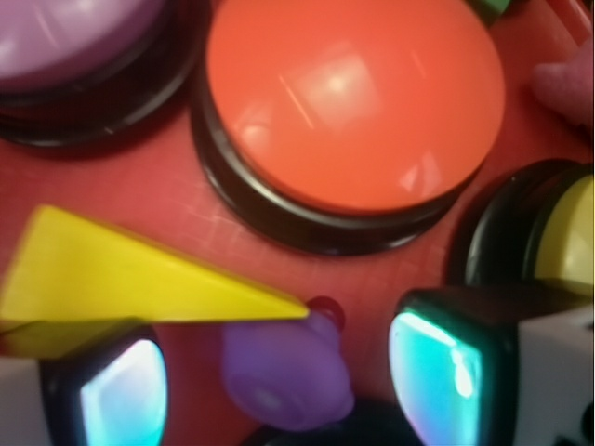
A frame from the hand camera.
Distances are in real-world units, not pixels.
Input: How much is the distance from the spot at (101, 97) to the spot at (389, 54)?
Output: 7.3 cm
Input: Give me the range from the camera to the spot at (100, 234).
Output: 6.3 cm
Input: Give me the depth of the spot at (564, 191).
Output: 7.2 cm
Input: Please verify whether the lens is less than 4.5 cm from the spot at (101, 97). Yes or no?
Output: no
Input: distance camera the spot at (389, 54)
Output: 6.6 cm
